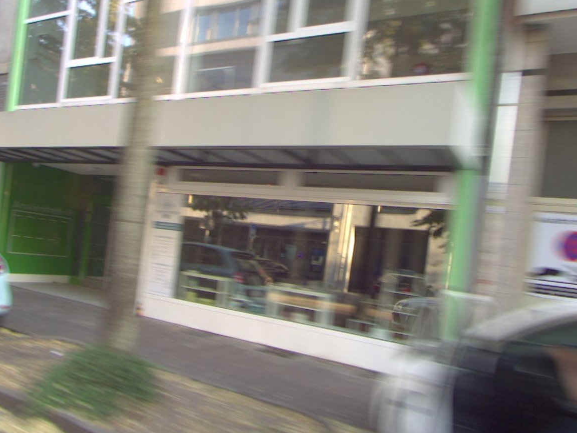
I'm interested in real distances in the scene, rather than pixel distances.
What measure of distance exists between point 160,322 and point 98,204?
16.0 feet

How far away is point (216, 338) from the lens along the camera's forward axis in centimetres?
739

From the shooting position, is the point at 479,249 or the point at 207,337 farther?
the point at 207,337

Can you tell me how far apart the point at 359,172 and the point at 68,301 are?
6.01m

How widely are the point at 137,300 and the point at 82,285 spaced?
8583 mm

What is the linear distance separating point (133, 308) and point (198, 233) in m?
8.07

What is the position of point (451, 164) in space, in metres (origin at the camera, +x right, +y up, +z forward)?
(1.95, 0.59, 6.10)

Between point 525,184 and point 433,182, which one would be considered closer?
point 525,184

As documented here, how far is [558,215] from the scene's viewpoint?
6.69 meters

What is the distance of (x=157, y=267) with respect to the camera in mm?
8352

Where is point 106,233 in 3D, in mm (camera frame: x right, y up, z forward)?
(-4923, -439, 13019)

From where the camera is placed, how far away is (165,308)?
8.14 meters

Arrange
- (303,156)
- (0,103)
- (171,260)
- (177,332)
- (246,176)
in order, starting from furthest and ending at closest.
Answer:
(0,103)
(246,176)
(171,260)
(177,332)
(303,156)

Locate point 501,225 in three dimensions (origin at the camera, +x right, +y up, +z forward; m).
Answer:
(2.49, -0.11, 5.93)

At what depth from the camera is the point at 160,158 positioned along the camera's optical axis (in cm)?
781

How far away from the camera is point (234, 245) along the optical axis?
13.5m

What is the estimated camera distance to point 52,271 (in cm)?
1151

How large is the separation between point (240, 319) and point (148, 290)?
1932mm

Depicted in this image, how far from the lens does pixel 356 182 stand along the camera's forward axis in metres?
8.35

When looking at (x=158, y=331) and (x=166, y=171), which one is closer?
(x=158, y=331)

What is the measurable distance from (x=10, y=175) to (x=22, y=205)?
0.67 meters

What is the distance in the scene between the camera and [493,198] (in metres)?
5.91

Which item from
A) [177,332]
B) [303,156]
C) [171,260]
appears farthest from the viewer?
[171,260]
